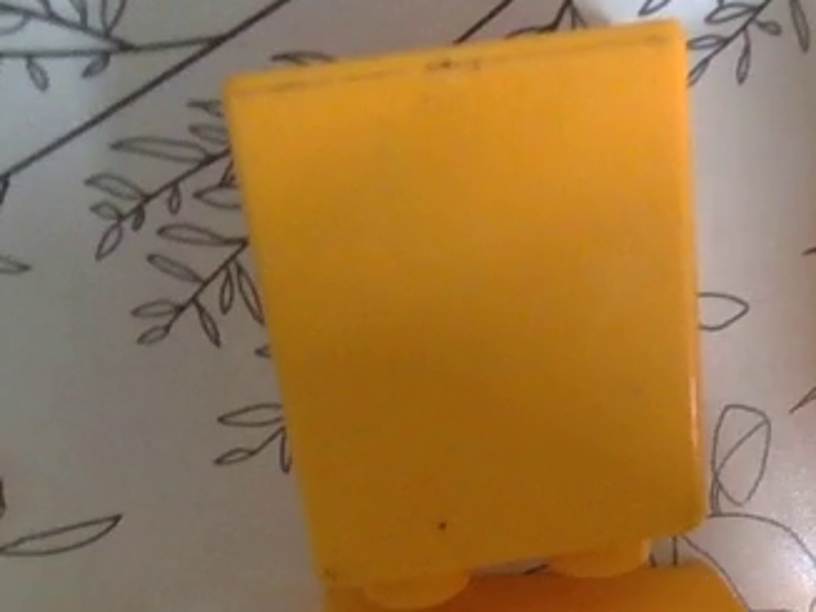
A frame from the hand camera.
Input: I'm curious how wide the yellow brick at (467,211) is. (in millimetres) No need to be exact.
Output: 31
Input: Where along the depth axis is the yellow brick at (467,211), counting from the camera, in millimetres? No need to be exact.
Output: 67
